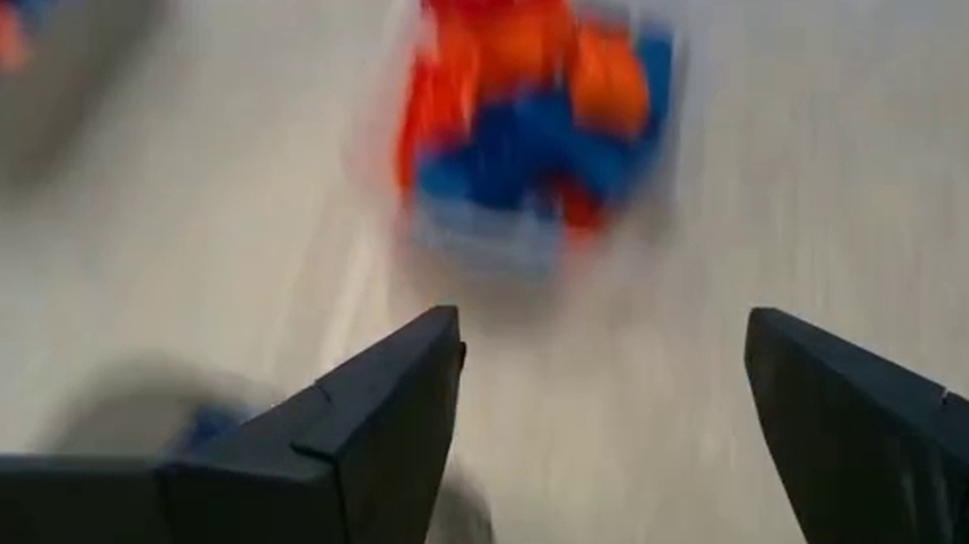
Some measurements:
the orange block at (608, 73) span across: 0.04 m
